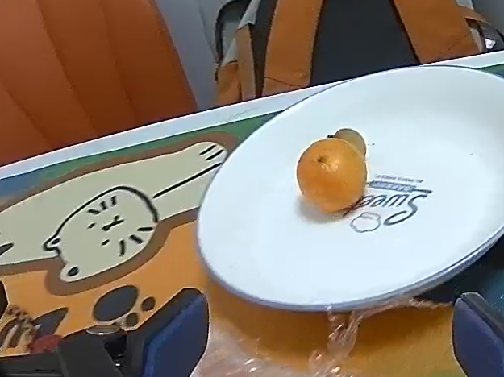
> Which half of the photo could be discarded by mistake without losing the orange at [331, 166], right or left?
left
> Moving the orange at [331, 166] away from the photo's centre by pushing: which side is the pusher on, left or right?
left
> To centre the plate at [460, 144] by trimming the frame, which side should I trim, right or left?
left
